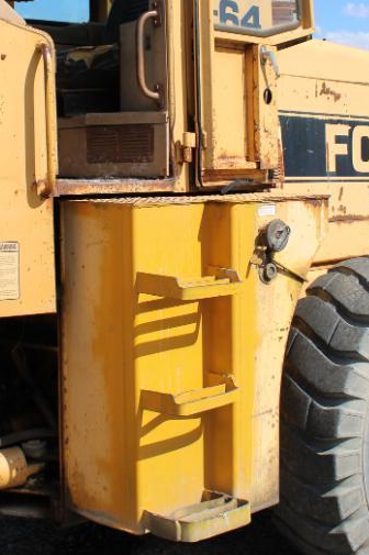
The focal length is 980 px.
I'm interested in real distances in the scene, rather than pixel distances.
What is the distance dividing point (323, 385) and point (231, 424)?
46 cm

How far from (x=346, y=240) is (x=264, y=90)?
899mm

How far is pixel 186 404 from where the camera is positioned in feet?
10.2

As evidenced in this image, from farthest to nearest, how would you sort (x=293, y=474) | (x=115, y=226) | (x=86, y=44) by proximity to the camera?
(x=86, y=44) > (x=293, y=474) > (x=115, y=226)

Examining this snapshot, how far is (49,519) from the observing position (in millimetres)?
3441

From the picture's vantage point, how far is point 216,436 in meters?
3.39

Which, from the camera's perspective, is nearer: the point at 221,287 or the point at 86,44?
the point at 221,287

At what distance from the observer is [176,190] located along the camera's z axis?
3353 millimetres

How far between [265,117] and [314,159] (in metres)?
0.51

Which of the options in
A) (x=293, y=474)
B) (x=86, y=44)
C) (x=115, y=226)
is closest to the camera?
(x=115, y=226)

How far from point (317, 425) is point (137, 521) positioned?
2.67 feet

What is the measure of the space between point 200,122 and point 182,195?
26cm

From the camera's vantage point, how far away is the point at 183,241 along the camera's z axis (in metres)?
3.21

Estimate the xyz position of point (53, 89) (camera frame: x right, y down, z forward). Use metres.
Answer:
(-0.41, -0.58, 3.00)

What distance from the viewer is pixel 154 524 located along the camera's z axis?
10.3 feet

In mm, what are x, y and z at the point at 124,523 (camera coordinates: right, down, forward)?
(-187, 758, 3154)

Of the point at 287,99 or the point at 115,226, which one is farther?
the point at 287,99

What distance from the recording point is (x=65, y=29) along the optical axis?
4.38m

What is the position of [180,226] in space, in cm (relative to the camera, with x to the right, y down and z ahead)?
(-1, -16, 319)

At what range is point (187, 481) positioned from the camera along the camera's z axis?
3.31 meters

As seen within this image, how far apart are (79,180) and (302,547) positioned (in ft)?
5.37

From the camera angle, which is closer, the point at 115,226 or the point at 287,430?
the point at 115,226

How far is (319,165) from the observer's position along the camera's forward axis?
4096 mm
